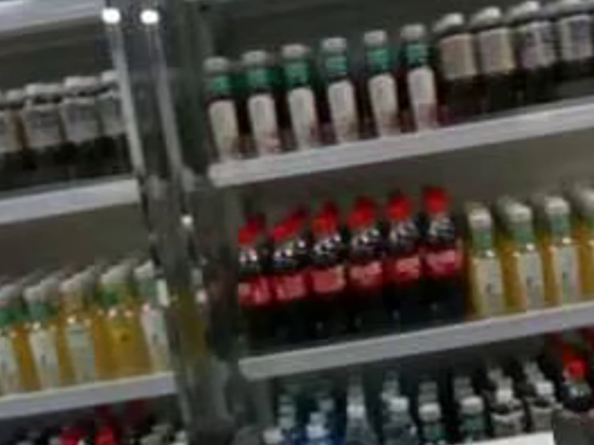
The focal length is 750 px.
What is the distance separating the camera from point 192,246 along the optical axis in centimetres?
130.0

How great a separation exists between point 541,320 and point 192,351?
61.5 cm

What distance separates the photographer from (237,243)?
58.66 inches

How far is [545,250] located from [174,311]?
0.663 m

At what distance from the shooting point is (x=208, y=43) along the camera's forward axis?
146.7 centimetres

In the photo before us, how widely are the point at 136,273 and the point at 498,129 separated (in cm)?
71.1

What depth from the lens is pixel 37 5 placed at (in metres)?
1.411

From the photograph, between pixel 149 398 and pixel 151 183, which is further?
pixel 149 398

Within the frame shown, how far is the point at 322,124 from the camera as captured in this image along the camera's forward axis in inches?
55.23

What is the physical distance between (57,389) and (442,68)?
92.0cm

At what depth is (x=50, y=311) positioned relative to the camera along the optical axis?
144.8cm

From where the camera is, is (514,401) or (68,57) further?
(68,57)

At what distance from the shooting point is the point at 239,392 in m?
1.347

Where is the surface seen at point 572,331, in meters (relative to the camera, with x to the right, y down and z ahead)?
(0.562, 0.222, 1.456)

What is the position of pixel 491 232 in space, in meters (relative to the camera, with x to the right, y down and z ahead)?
(0.360, 0.019, 1.346)

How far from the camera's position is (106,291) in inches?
55.88

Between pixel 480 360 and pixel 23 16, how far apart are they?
3.573ft

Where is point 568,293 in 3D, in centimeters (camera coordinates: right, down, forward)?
(49.3, 12.8, 130.2)

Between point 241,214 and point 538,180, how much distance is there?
25.71 inches

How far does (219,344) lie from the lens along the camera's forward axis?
132.0 cm

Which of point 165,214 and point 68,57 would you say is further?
point 68,57
